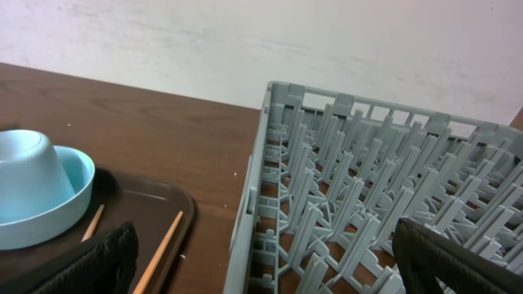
Question: left or right of the gripper, the chopstick seen at <149, 270>?
Answer: Left.

Question: What's the camera depth reading for the cup?
Answer: 0.234 m.

Question: What forward distance along the tool axis separates the fingertips from the chopstick seen at <149, 270>?
Answer: 0.100 m.

Question: Looking at the image, how far left or right of the fingertips is the cup?
Answer: Left by 0.200 m.

Question: In the wrist cam view, is the chopstick seen at <149, 270> up or down from where the gripper points, and by how much?
Answer: Down by 0.134 m.

